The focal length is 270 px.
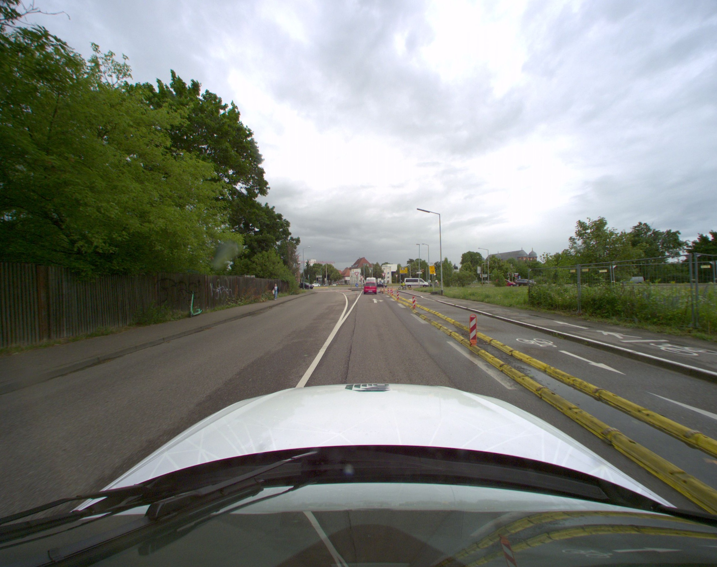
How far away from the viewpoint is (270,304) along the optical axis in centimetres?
2053

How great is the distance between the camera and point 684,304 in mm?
6930

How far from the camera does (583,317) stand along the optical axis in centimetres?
952

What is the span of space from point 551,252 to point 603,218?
744cm

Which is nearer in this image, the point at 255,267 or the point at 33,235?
the point at 33,235

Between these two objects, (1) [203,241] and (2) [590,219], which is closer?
(1) [203,241]

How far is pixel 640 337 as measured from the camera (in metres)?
6.54

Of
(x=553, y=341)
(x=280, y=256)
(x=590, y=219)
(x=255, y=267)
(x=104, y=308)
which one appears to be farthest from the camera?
(x=280, y=256)

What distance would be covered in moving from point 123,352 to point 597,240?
2302cm

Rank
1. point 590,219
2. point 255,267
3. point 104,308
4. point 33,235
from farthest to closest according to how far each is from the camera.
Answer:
point 255,267 > point 590,219 > point 104,308 > point 33,235

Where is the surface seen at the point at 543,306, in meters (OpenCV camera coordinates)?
(8.41, 1.15, 12.54)

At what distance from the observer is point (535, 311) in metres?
11.8

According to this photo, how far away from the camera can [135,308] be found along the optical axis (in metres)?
9.87

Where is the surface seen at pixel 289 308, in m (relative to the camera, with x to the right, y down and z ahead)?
(-4.74, 1.71, 17.27)

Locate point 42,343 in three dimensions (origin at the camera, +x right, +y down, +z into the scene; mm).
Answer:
(-7890, 1504, 6597)

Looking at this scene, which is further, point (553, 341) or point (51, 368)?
point (553, 341)

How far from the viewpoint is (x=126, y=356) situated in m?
6.23

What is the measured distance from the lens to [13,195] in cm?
707

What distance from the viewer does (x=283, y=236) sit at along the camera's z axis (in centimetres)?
5097

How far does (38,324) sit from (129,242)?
135 inches

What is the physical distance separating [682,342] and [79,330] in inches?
605

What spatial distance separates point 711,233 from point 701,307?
78.4 m

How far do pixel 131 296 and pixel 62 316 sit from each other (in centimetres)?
245
